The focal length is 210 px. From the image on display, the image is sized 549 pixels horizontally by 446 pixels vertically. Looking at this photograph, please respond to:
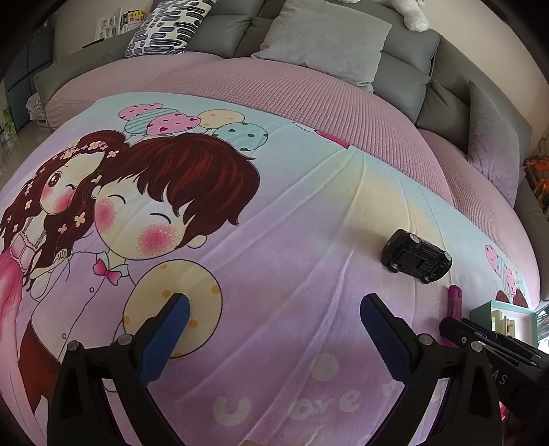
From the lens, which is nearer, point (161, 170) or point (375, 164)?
point (161, 170)

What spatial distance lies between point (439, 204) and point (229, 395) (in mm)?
323

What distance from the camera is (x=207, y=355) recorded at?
0.100 m

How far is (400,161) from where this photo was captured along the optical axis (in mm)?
292

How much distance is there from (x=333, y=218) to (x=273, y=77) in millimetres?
399

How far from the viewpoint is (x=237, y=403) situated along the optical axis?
8.7cm

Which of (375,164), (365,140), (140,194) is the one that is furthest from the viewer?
(365,140)

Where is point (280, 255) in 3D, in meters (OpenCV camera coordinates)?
(0.004, 0.012, 0.138)

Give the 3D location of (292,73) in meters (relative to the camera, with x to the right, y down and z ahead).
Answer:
(0.049, -0.412, 0.414)

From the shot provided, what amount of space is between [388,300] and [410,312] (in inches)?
1.01

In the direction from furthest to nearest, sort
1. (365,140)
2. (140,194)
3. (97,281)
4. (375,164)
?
1. (365,140)
2. (375,164)
3. (140,194)
4. (97,281)

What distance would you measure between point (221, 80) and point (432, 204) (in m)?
0.428

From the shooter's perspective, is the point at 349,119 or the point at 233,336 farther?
the point at 349,119

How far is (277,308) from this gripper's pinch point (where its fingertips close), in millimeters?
13

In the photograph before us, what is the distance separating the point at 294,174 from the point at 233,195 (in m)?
0.061

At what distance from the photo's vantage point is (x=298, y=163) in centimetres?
19.4

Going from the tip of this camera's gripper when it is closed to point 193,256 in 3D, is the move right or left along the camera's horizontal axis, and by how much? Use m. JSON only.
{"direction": "left", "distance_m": 0.051}

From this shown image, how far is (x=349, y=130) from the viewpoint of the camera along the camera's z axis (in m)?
0.294

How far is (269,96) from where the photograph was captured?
1.007 feet

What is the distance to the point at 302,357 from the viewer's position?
0.108m

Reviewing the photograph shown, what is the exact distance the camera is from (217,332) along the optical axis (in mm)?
107

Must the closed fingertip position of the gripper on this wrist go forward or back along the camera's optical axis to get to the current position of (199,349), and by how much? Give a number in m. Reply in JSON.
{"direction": "back", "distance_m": 0.030}

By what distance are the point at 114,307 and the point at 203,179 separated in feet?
0.383

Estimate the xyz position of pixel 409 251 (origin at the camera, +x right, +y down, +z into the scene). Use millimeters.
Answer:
(104, 11, 137)

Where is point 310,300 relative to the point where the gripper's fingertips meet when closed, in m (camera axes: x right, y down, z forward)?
(0.023, 0.005, -0.004)

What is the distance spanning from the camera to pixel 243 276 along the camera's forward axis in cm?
12.7

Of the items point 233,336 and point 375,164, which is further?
point 375,164
